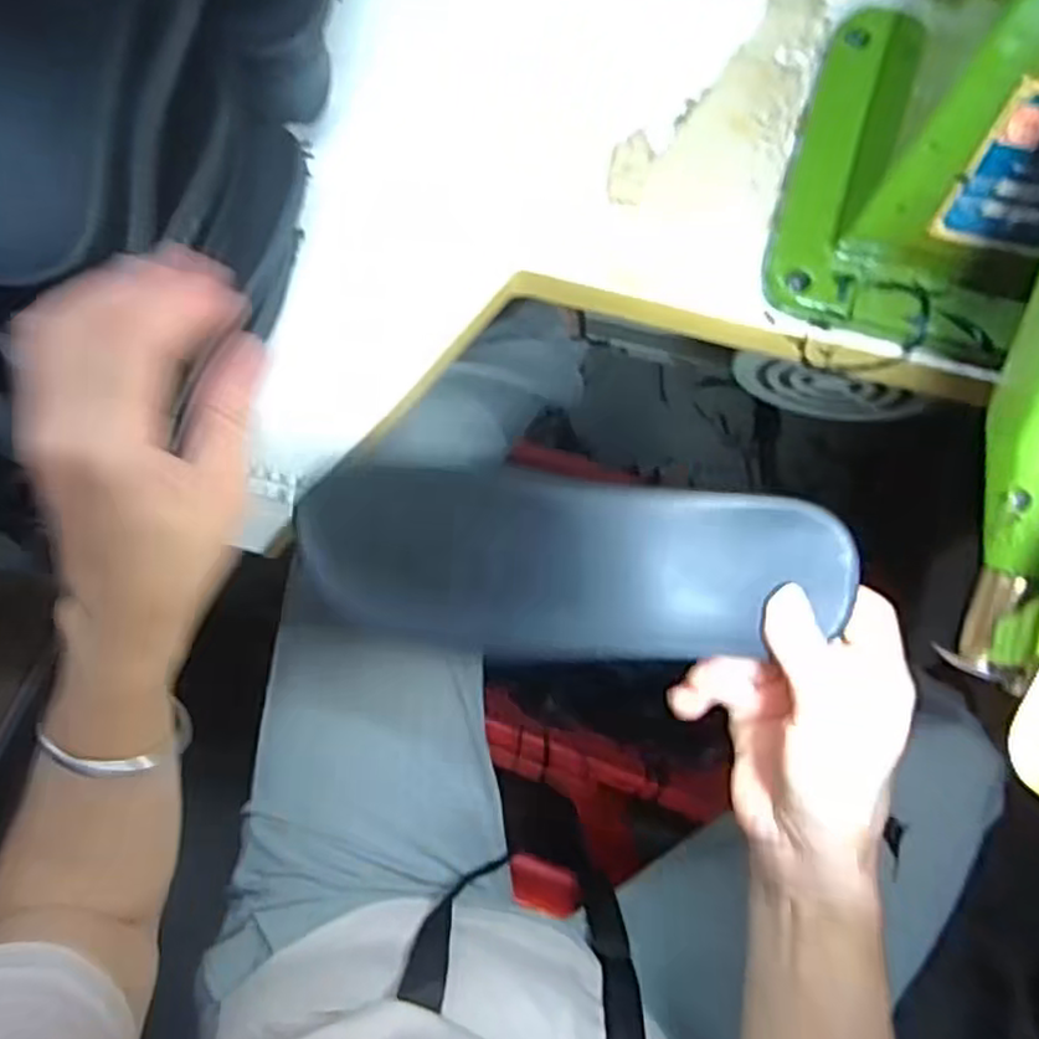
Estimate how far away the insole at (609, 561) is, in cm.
37.1
